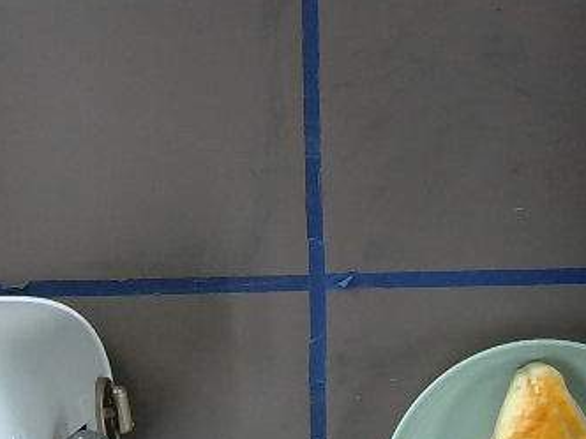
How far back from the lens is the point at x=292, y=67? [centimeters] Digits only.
50.0
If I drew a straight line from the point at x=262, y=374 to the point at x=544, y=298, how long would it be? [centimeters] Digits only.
18.1
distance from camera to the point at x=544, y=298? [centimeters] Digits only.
50.1
